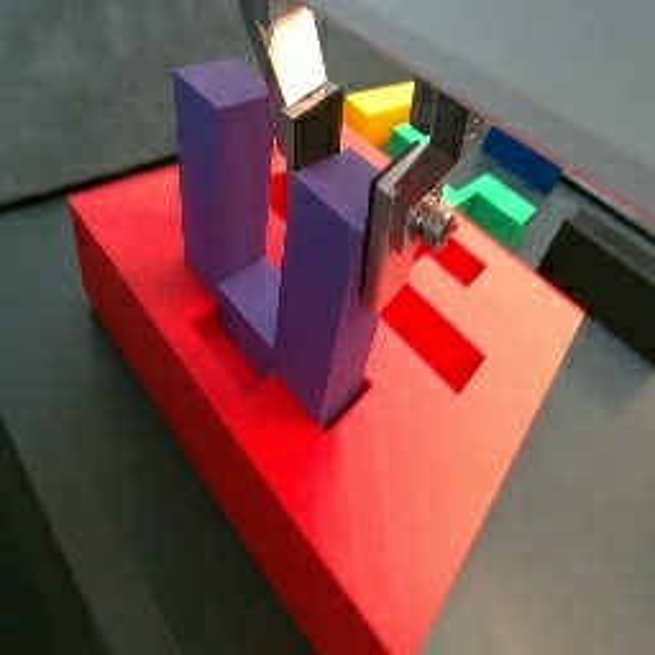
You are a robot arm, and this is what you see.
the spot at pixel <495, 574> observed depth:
20.9 centimeters
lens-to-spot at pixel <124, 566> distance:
17.2 centimeters
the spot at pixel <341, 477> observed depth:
15.9 centimeters
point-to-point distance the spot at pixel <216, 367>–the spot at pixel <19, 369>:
12.3 centimeters
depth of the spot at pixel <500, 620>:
19.6 centimeters
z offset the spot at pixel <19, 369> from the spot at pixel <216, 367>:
3.9 centimeters
